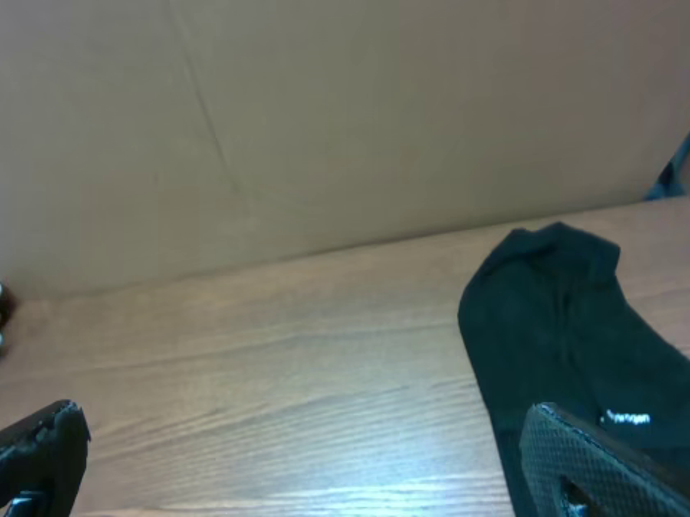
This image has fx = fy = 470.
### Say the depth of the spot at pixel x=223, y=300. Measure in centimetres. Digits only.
76.8

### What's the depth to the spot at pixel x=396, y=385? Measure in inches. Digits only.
25.5

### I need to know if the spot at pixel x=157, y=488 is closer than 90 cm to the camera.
Yes.

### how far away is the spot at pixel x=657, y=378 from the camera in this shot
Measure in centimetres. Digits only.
59.9

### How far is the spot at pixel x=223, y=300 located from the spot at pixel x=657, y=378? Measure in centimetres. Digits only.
61.2

